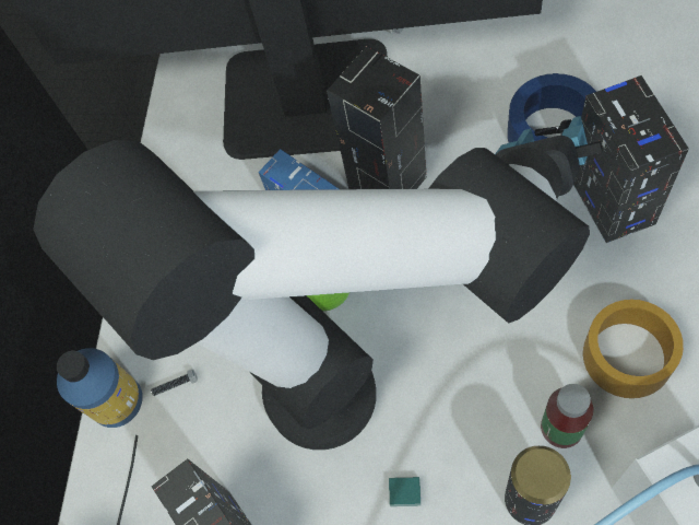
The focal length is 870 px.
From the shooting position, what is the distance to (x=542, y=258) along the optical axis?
0.63 m

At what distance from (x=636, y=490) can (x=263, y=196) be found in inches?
19.28

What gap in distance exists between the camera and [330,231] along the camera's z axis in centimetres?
57.4

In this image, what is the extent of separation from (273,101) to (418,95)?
28.6cm

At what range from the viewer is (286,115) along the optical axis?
113.8cm

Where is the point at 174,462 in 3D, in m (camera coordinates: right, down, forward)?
(-0.196, 0.223, 0.972)

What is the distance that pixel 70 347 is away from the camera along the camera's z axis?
66.53 inches

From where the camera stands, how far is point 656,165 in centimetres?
88.9

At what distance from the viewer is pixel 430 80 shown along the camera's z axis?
115.1 cm

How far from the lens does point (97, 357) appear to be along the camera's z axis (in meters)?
0.92

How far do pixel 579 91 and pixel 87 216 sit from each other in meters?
0.72

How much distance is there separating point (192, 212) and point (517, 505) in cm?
48.7

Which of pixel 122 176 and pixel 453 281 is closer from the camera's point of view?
pixel 122 176

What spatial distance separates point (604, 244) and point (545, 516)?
1.099 feet

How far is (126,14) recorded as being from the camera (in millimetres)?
994

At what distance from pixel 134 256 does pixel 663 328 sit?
0.64m

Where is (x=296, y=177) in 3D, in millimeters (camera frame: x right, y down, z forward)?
(-61, -97, 1004)

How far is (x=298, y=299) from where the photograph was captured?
0.86 m

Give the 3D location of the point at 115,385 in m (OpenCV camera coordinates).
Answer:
(-0.250, 0.131, 0.929)
